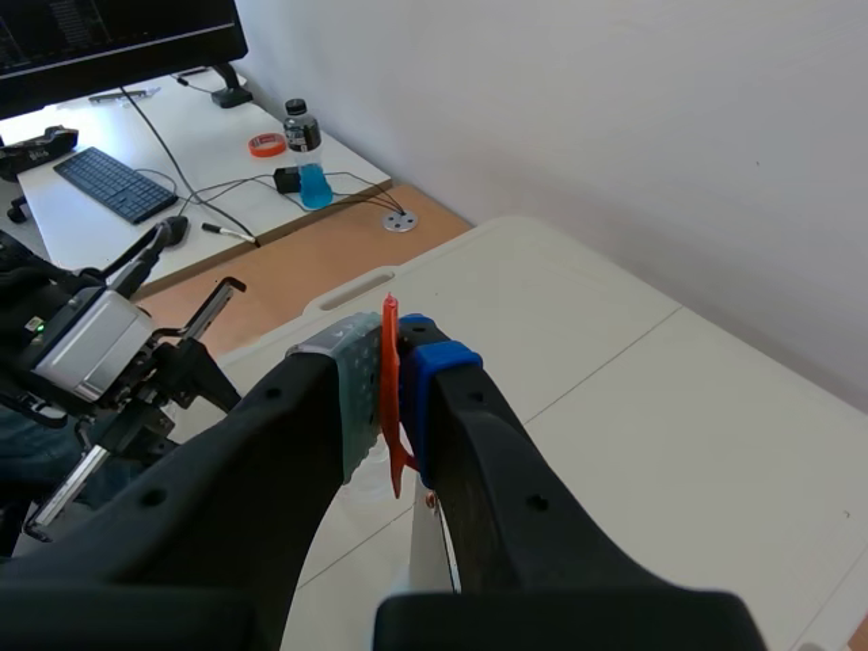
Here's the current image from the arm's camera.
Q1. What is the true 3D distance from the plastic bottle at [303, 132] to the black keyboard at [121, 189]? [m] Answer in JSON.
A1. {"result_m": 0.518}

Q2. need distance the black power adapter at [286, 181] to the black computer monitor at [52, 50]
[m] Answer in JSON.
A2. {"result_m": 0.574}

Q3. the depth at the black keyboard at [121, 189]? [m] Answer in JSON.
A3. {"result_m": 1.231}

